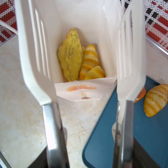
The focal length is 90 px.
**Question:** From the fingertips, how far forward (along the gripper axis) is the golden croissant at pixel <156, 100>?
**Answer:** approximately 20.5 centimetres

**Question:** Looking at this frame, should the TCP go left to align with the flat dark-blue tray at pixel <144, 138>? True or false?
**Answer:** false

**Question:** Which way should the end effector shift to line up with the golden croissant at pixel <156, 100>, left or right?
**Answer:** right

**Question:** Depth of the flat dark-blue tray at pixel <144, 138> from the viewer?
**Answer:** approximately 33.7 centimetres

